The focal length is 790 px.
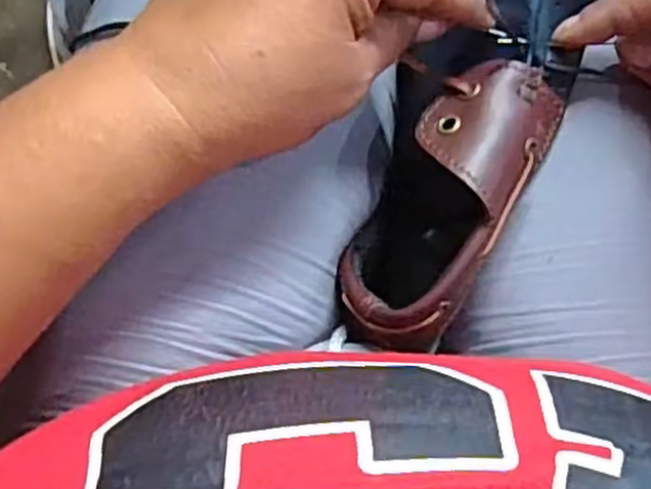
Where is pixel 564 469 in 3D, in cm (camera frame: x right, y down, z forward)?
(6.3, 5.9, 20.3)

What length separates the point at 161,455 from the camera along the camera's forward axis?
21.4 centimetres

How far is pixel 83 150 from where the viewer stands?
230mm

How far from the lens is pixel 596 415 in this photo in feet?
0.732

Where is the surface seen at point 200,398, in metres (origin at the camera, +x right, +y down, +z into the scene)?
(-0.036, 0.044, 0.231)

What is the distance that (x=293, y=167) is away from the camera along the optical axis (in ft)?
0.996

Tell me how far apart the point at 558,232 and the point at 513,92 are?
0.196 ft

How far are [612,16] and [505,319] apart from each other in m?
0.123

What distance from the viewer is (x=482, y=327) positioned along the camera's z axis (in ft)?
1.050

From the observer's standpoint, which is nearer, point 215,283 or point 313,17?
point 313,17

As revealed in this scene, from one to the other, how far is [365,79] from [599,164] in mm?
108

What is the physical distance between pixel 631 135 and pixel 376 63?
11.3 centimetres

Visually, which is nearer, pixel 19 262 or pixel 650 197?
pixel 19 262

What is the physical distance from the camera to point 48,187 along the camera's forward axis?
0.751ft

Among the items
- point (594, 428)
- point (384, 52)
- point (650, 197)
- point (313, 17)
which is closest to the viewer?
point (594, 428)

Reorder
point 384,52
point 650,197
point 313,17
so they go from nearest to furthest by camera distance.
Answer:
point 313,17, point 384,52, point 650,197

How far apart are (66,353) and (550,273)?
0.609ft

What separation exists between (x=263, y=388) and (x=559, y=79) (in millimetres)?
169

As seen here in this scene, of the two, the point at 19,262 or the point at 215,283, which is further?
the point at 215,283

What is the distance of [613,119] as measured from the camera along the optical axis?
30.7cm

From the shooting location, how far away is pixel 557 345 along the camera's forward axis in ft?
1.012

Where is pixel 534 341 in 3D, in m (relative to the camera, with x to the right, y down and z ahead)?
(0.085, 0.039, 0.311)

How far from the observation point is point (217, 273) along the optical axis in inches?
11.72
